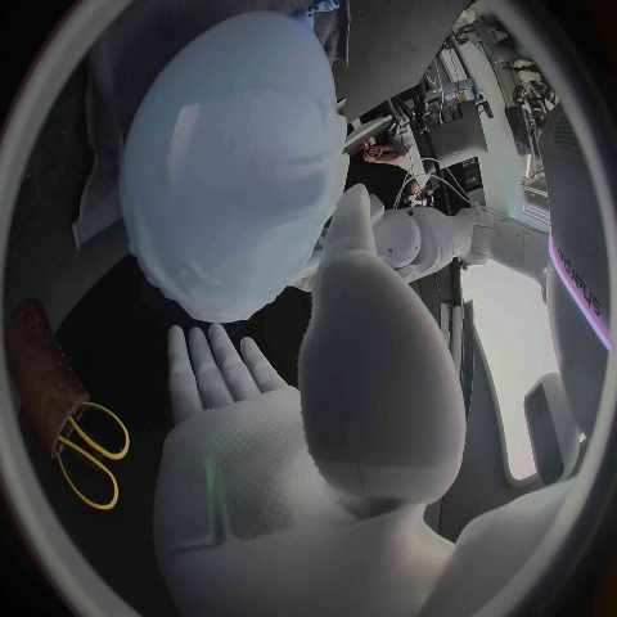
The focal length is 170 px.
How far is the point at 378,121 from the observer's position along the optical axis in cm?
98.4

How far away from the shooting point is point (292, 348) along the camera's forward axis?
2.913 ft

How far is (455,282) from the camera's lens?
534 mm

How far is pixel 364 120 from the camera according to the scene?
112.4 cm
